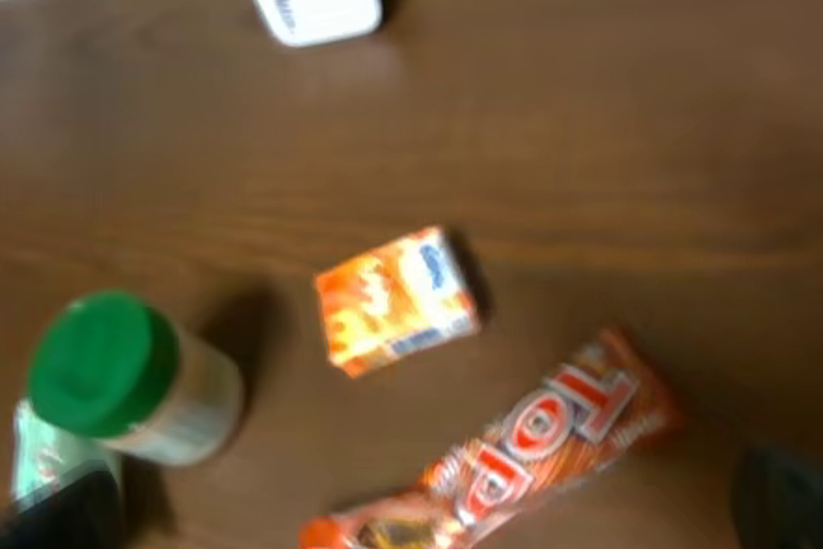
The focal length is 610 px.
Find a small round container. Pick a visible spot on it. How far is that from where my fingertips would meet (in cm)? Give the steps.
Where the fingertips would meet: pixel (410, 504), depth ≈ 9.5 cm
Small round container: pixel (133, 386), depth ≈ 25.1 cm
Forward = object depth − fingertip depth = 25.1 − 9.5 = 15.6 cm
Right of the fingertips ≈ -11.6 cm
Down from the fingertips ≈ 0.9 cm
Total distance = √(forward² + right² + down²) = √(15.6² + (-11.6)² + 0.9²) = 19.5 cm
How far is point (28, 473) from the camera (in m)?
0.296
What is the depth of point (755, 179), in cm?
30.1
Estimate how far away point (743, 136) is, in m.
0.314
